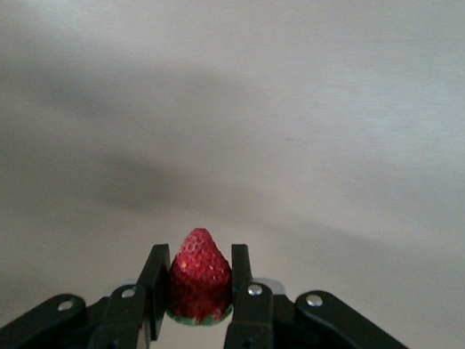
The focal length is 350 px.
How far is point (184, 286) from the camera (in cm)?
13.7
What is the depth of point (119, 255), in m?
0.268
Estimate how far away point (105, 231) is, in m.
0.266
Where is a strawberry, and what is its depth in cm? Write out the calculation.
Position in the image: (199, 291)
Edge pixels: (200, 229), (200, 323)
Span in the image = 323 - 229 = 94 px
Real span ~ 3.7 cm
Distance = focal length * real span / span in the image = 350 * 3.7 / 94 = 13.8 cm
